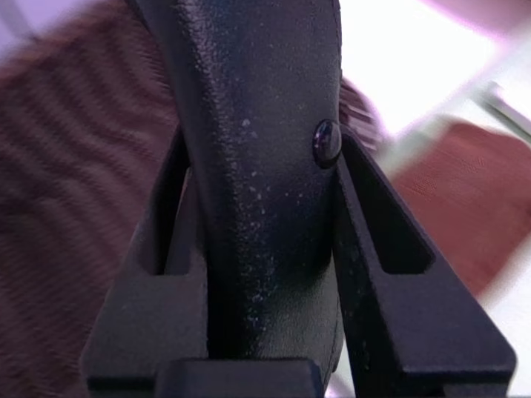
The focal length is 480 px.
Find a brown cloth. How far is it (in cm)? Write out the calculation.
Pixel: (469, 188)
Opposite edges: (432, 148), (522, 241)
Size in pixels = sqrt((522 - 432)^2 + (241 - 148)^2) = 129 px
Physical size ≈ 7.4 cm
Depth = focal length * physical size / size in pixels = 480 * 7.4 / 129 = 27.5 cm
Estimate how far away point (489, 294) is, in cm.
28.4
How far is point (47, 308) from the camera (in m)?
0.301
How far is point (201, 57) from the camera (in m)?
0.064
